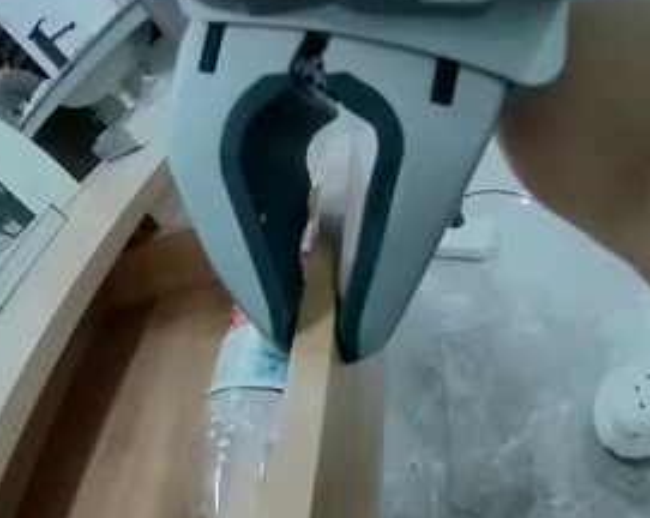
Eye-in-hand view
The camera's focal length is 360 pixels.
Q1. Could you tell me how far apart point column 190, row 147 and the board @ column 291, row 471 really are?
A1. 4.2 inches

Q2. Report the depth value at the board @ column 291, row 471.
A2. 3.7 inches

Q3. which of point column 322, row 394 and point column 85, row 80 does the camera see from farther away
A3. point column 85, row 80

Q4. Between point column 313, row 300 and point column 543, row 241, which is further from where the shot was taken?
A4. point column 543, row 241

